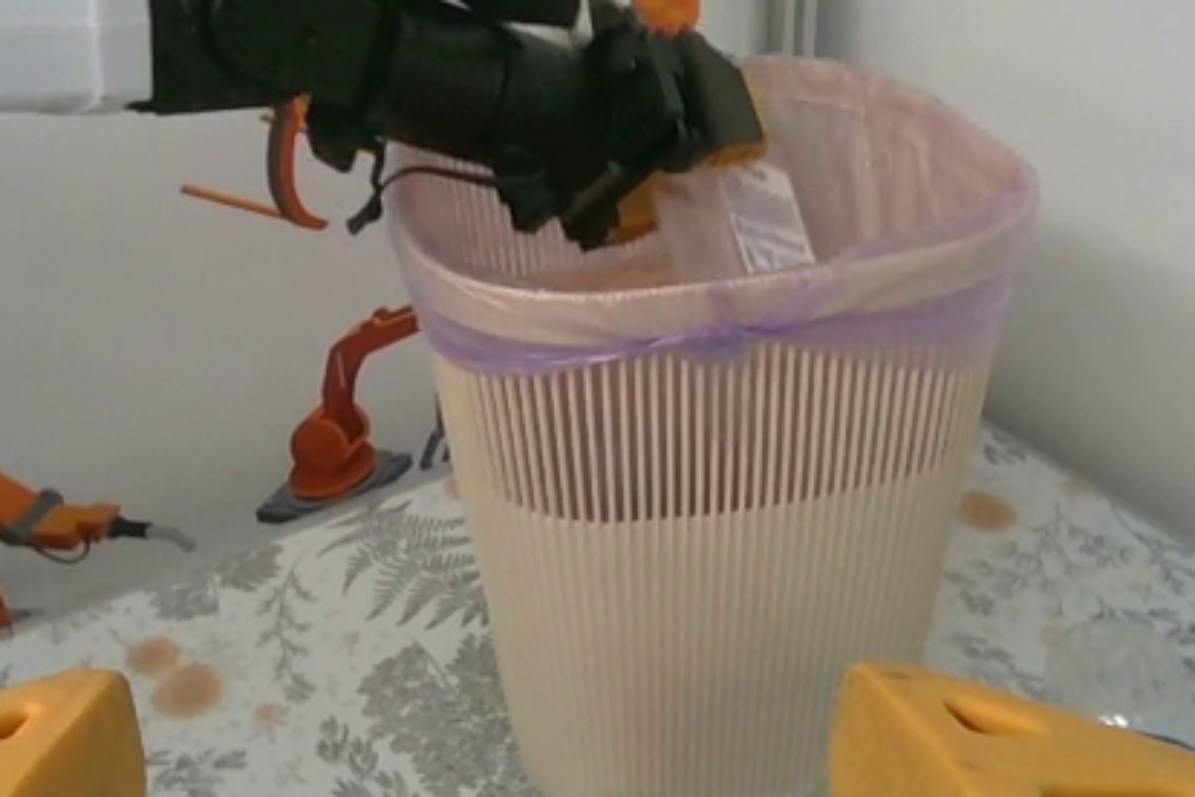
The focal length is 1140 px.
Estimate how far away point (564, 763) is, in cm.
54.4
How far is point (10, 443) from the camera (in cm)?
73.1
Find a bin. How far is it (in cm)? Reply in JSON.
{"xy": [711, 469], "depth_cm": 44.2}
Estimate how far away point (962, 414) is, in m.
0.443
